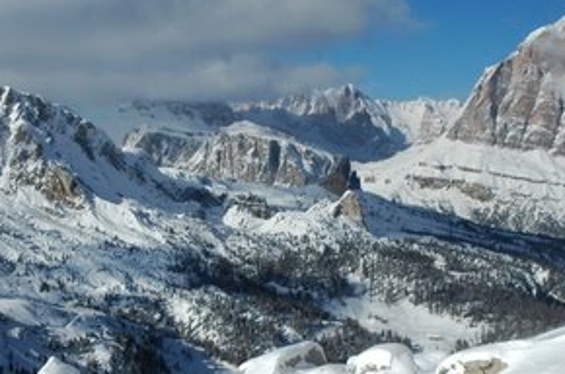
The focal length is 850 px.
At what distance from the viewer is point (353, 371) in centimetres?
4870

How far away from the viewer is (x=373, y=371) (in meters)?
46.9

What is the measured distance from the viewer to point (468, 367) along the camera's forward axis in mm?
39383

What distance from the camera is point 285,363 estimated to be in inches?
1987

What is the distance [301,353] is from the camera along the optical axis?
174 ft

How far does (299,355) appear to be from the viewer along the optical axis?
173 ft

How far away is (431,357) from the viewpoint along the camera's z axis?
5161cm

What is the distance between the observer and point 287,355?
168ft

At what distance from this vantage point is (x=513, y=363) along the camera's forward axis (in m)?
38.3
